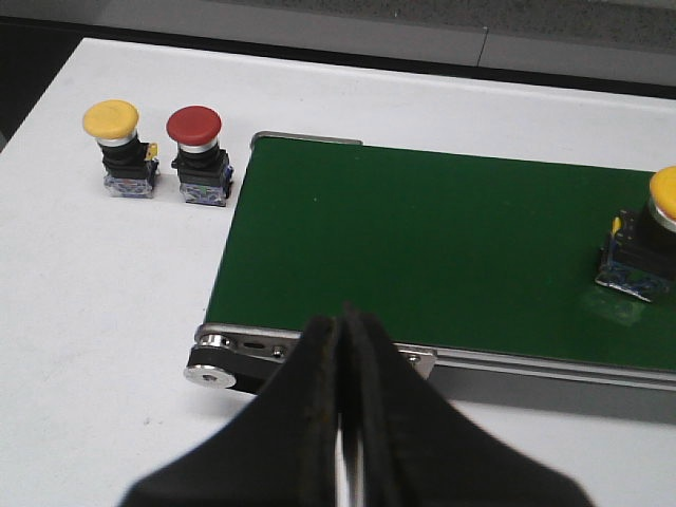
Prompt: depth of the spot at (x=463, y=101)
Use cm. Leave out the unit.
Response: 51.3

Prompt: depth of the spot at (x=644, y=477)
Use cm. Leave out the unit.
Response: 30.7

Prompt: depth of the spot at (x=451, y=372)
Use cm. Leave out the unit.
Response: 34.5

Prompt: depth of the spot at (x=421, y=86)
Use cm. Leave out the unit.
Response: 52.4

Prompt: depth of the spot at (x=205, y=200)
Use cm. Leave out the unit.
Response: 41.7

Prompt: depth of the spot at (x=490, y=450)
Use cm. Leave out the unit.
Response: 6.3

